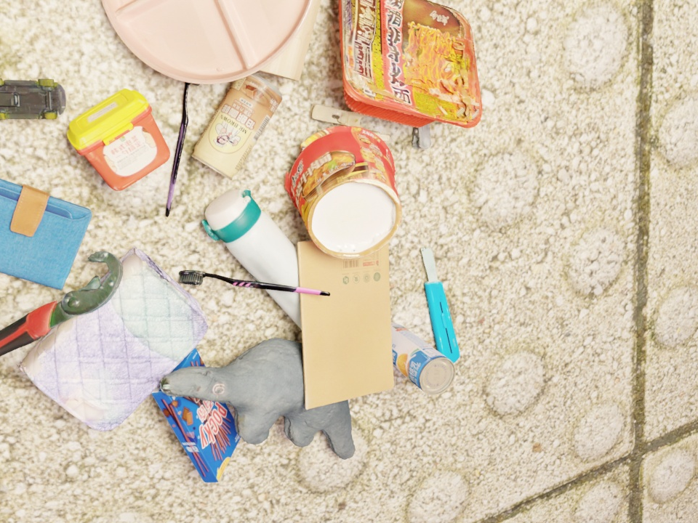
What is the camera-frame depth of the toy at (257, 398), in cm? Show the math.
Edge pixels: (160, 381), (350, 411)
Physical size across the view ≈ 25.0 cm
Size in pixels = √((350 − 160)² + (411 − 381)²) = 192 px
Focal length ≈ 670 px
Distance = focal length × physical size / size in pixels = 670 × 25.0 / 192 = 87.2 cm
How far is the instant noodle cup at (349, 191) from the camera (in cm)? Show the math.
Edge pixels: (343, 125), (343, 258)
Physical size across the view ≈ 15.8 cm
Size in pixels = 258 − 125 = 133 px
Distance = focal length × physical size / size in pixels = 670 × 15.8 / 133 = 79.6 cm
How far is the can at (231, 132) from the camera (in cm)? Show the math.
Edge pixels: (264, 79), (210, 168)
Physical size across the view ≈ 12.0 cm
Size in pixels = √((264 − 210)² + (168 − 79)²) = 104 px
Distance = focal length × physical size / size in pixels = 670 × 12.0 / 104 = 77.3 cm
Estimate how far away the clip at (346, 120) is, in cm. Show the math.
Edge pixels: (311, 110), (390, 135)
Physical size across the view ≈ 10.5 cm
Size in pixels = √((390 − 311)² + (135 − 110)²) = 83 px
Distance = focal length × physical size / size in pixels = 670 × 10.5 / 83 = 84.8 cm
